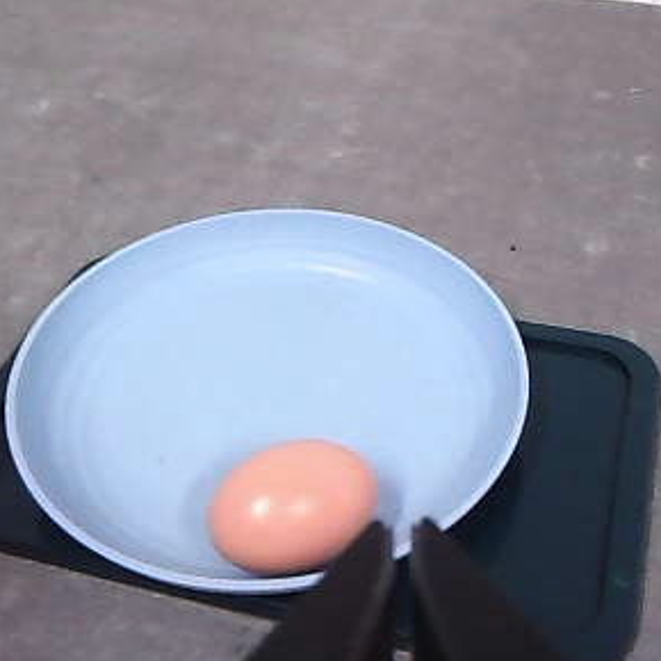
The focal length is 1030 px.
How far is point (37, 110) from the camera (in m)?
0.61
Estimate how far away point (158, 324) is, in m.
0.45
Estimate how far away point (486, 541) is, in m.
0.38
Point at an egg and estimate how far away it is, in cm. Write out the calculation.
Location: (290, 509)
Edges: (234, 561), (347, 449)
Size in pixels = √((347 - 234)² + (561 - 449)²) = 159 px
Actual size ≈ 5.3 cm
Distance = focal length · actual size / size in pixels = 1030 · 5.3 / 159 = 34.3 cm
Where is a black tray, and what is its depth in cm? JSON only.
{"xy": [557, 532], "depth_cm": 38.2}
